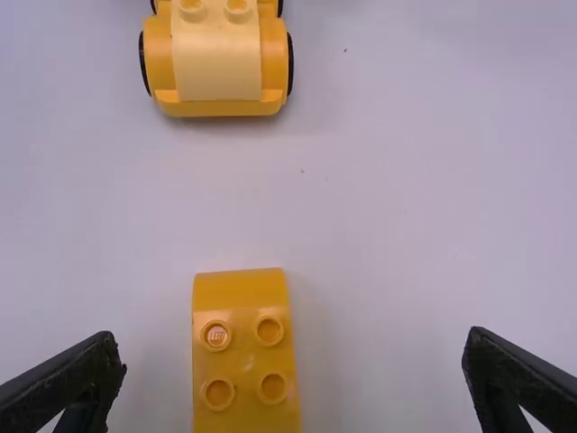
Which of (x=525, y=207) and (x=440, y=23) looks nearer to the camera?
(x=525, y=207)

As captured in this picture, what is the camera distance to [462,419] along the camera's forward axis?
128 millimetres

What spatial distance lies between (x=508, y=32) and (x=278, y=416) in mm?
231

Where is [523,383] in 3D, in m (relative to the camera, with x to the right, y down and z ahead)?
(0.047, 0.033, 0.071)

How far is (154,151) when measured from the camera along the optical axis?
0.494 feet

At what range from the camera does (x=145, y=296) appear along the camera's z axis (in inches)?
5.14

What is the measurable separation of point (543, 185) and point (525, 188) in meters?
0.010

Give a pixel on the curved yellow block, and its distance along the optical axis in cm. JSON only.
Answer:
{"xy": [242, 353], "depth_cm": 10.5}

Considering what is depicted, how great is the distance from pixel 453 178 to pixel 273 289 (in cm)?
10.3

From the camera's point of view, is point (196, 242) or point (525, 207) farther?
point (525, 207)

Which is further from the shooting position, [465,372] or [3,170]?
[3,170]

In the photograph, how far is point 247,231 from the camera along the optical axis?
143 millimetres

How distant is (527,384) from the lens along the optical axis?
7.0cm

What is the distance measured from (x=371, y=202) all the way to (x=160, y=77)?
0.322ft

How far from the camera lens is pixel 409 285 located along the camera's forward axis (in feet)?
0.469

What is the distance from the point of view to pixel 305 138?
161 mm

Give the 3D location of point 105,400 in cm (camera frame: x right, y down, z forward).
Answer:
(-4.7, 4.5, 8.8)

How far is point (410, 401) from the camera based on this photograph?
0.421 feet
